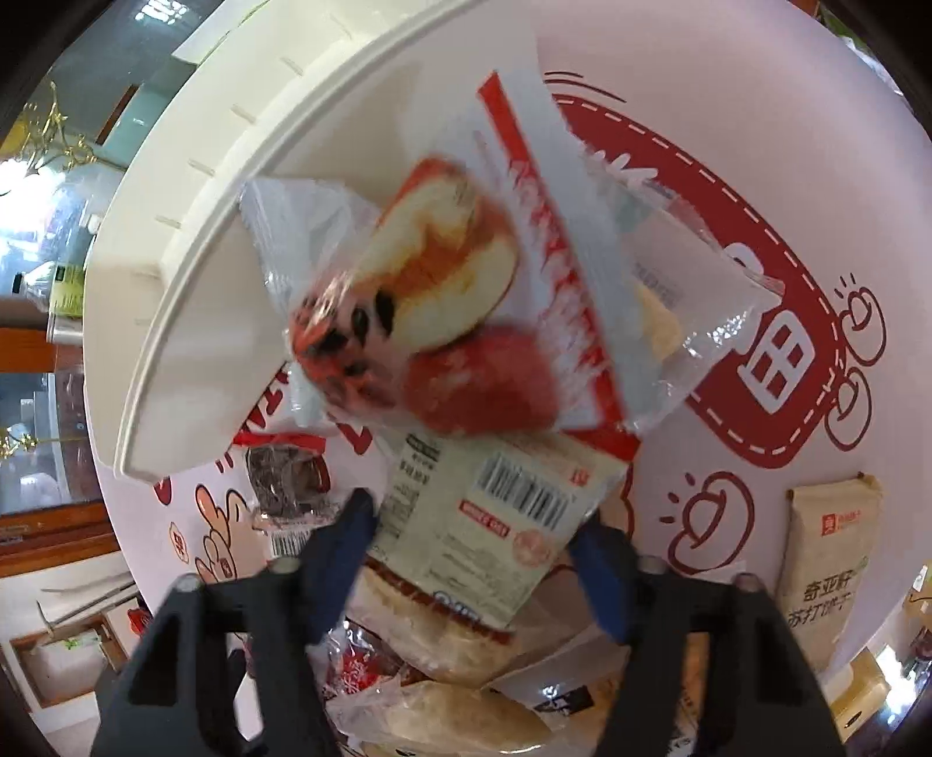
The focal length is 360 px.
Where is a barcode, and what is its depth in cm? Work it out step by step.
Location: (502, 479)
Endpoints: (482, 467), (563, 514)
Apparent size = sqrt((563 - 482)**2 + (514 - 467)**2) = 94 px
Physical size ~ 2.7 cm
Distance from the camera = focal length * physical size / apparent size = 360 * 2.7 / 94 = 10.3 cm
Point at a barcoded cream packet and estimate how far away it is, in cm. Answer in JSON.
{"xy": [477, 519], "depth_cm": 9.9}
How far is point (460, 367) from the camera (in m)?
0.078
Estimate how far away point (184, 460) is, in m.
0.155
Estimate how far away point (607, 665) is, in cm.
8.9
